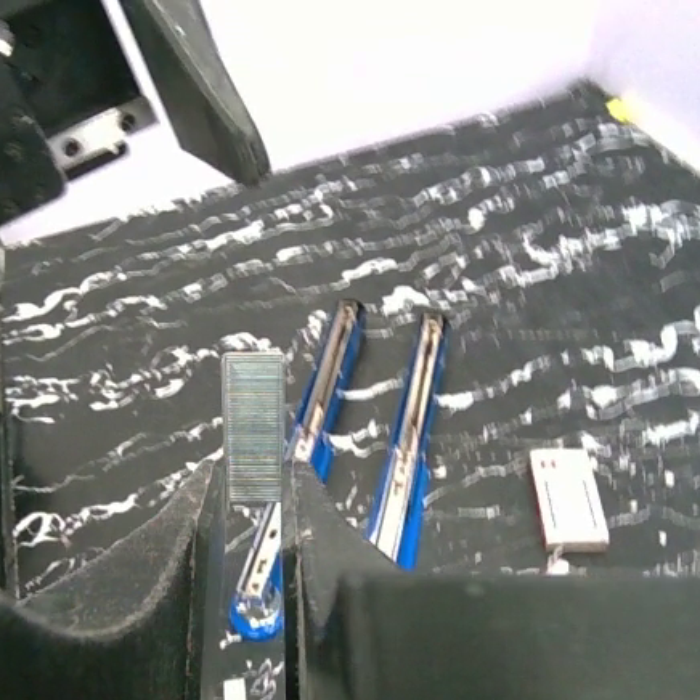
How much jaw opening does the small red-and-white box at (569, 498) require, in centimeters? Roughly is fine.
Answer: 4cm
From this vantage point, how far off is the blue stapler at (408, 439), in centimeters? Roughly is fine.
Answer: 49cm
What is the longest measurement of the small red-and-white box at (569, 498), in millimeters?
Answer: 74mm
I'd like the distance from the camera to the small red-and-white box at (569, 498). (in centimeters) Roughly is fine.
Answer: 46cm
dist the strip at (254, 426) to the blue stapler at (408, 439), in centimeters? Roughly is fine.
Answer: 35cm
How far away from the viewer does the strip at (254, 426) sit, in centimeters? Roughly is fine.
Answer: 15cm
